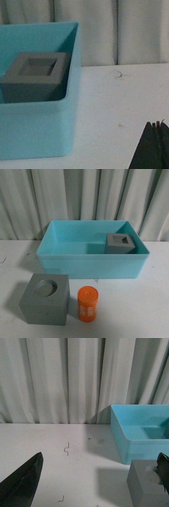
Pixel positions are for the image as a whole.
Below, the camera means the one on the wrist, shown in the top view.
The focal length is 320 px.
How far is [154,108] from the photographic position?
0.510 metres

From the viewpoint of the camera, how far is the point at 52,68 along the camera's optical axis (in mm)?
496

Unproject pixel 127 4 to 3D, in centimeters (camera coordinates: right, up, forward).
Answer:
(7.5, 14.0, 53.8)

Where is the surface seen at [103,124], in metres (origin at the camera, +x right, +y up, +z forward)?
(0.030, -0.060, 0.492)

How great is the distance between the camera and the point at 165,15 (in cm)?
55.0

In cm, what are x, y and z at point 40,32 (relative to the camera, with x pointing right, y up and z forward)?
(-7.7, 9.3, 57.4)

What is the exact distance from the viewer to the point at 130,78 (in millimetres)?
584

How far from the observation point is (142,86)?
0.562 m

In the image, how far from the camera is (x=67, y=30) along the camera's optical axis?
1.865ft

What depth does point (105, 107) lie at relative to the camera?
0.523 metres

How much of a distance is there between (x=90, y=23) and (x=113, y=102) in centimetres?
15.3

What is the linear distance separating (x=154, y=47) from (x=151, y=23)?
5.5cm

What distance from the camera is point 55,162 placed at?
1.443 feet

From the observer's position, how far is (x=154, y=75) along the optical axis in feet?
1.927
